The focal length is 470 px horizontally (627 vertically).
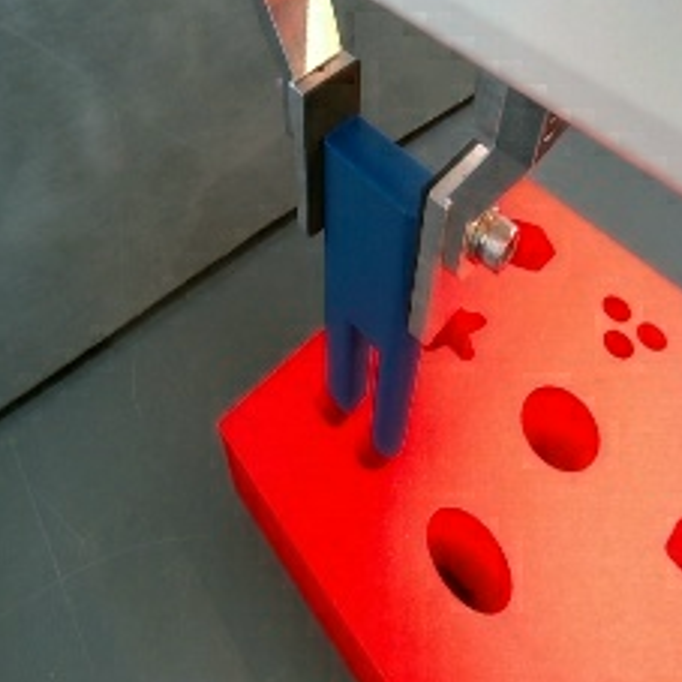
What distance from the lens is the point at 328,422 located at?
219 millimetres

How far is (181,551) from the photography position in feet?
0.79

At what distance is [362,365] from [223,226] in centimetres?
18.4

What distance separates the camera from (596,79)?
0.214 feet

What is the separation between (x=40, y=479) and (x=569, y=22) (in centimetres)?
29.1

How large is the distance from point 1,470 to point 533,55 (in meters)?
0.30

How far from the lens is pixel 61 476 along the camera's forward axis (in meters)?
0.26

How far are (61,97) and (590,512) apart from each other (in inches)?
12.98

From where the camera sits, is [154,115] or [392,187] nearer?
[392,187]

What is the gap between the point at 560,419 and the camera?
236 mm

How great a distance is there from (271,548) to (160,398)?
0.335 ft

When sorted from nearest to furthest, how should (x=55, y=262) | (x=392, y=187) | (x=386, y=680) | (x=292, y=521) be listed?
(x=392, y=187) → (x=386, y=680) → (x=292, y=521) → (x=55, y=262)

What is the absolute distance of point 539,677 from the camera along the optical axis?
0.17 meters

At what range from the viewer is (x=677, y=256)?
0.35 meters

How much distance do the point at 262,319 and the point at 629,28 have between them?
0.891 feet

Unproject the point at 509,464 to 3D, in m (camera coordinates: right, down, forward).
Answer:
(0.075, 0.041, 0.209)

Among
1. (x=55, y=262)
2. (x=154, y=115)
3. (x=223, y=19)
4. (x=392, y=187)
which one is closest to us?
(x=392, y=187)

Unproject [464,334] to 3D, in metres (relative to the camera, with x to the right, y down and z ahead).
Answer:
(0.065, -0.002, 0.248)

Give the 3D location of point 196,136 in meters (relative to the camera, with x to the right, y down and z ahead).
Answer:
(-0.098, -0.104, 0.322)

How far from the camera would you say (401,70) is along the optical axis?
399 mm

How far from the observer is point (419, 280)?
128 millimetres

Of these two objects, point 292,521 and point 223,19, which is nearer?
point 292,521

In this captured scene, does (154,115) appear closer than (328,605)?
No
